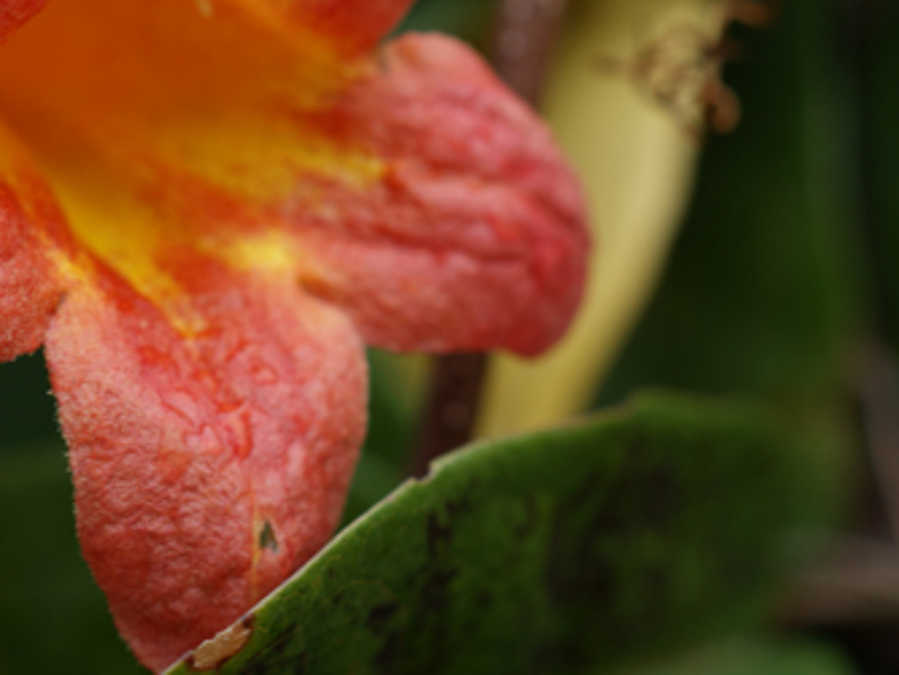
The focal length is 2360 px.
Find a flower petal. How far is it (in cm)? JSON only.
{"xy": [206, 444], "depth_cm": 8.1}
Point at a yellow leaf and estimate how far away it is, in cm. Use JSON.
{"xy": [633, 17], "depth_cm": 12.6}
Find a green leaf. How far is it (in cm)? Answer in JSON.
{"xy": [533, 565], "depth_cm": 9.4}
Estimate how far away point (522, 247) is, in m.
0.09
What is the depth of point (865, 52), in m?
0.13
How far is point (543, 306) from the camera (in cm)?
9.0
